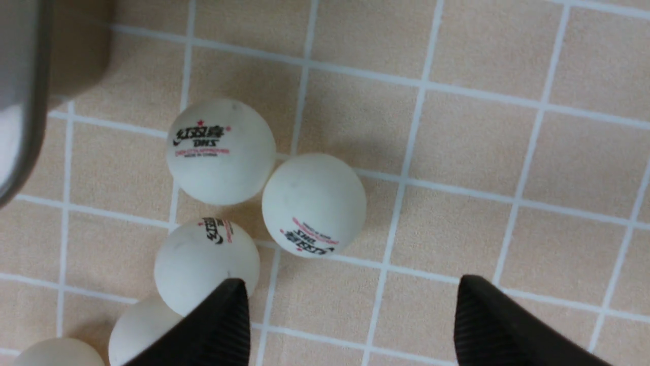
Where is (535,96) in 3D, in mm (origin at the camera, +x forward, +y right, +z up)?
(180, 78, 37)

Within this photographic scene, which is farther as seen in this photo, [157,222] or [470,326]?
[157,222]

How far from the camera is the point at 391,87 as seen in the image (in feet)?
0.598

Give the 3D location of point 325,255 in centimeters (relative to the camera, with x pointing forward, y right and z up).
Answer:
(16.5, -0.3, -2.3)

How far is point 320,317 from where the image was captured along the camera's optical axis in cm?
20.6

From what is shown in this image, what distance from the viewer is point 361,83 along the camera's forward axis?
0.598 ft

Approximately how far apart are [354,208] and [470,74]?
72 millimetres

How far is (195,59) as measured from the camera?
0.601 feet

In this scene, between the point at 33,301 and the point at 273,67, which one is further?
the point at 33,301

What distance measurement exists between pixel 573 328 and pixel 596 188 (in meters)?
0.062

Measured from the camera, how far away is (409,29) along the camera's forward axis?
0.177 m

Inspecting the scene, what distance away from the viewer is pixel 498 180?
0.188 m

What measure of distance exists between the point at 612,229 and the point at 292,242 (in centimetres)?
13.3

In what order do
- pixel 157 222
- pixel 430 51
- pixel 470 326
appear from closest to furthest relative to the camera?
pixel 470 326 < pixel 430 51 < pixel 157 222

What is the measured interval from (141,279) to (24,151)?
0.375ft

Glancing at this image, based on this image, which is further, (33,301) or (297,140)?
(33,301)

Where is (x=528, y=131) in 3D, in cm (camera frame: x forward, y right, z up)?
(18.4, 7.7, 2.4)

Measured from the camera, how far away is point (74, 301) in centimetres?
21.0

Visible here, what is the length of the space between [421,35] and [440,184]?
59mm

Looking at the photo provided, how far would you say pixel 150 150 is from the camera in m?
0.193

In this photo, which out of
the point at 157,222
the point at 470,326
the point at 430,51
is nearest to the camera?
the point at 470,326

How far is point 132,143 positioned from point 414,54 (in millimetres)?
120

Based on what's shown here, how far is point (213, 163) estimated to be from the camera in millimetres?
154
